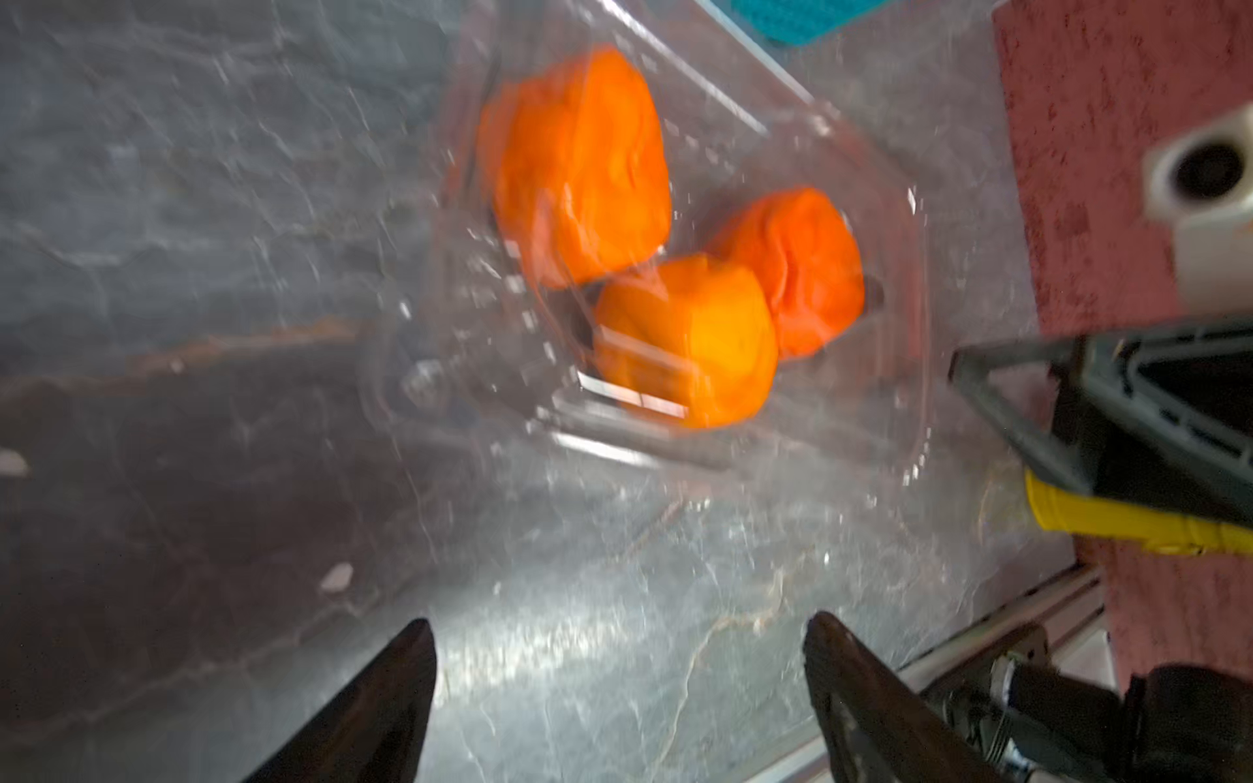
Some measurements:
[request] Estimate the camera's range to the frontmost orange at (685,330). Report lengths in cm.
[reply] about 15.8 cm
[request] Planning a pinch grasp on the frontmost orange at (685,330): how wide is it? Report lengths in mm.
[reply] about 70 mm
